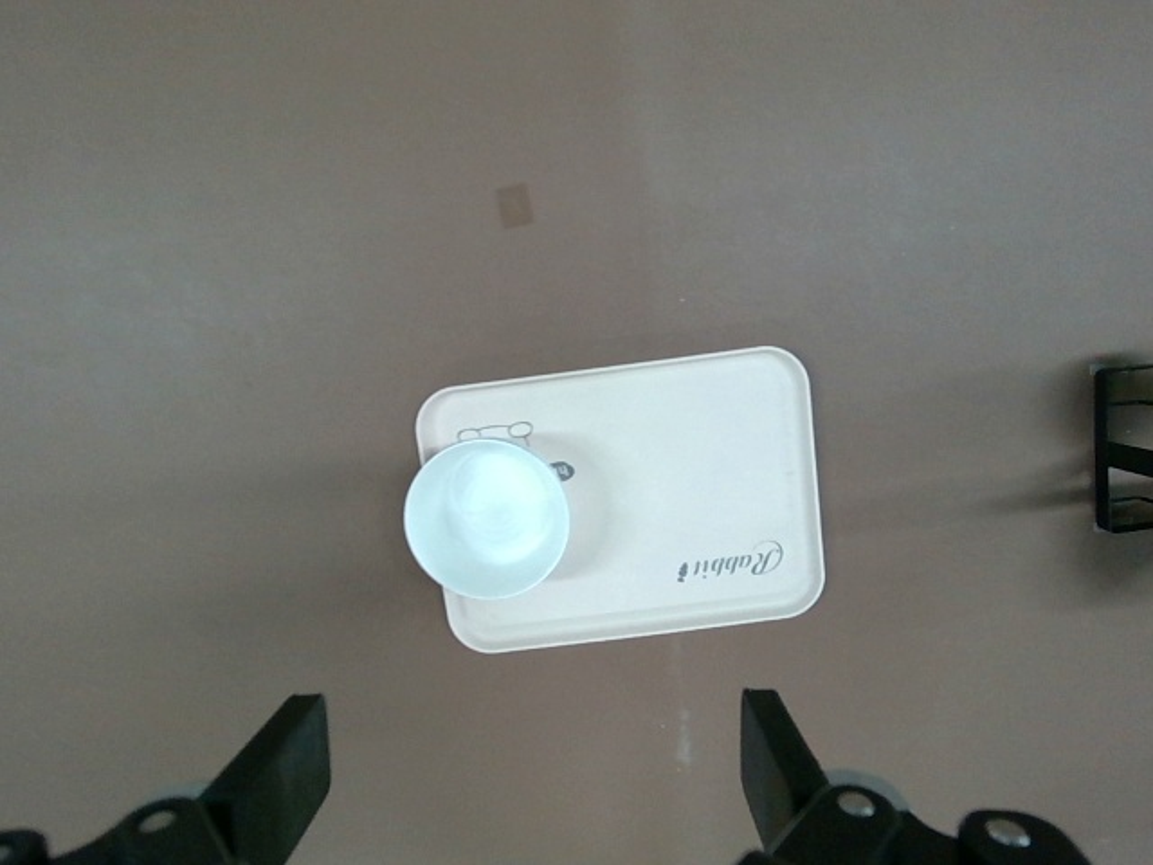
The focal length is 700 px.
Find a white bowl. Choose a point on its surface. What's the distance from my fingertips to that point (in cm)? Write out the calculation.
Where the fingertips would meet: pixel (538, 704), depth ≈ 16.4 cm
White bowl: pixel (487, 505), depth ≈ 54.2 cm
Forward = object depth - fingertip depth = 54.2 - 16.4 = 37.8 cm
Right of the fingertips ≈ -6.3 cm
Down from the fingertips ≈ -1.2 cm
Total distance = sqrt(forward^2 + right^2 + down^2) = sqrt(37.8^2 + (-6.3)^2 + (-1.2)^2) = 38.3 cm
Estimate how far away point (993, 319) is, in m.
0.533
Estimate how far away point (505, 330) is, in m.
0.538
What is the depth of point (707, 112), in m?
0.512
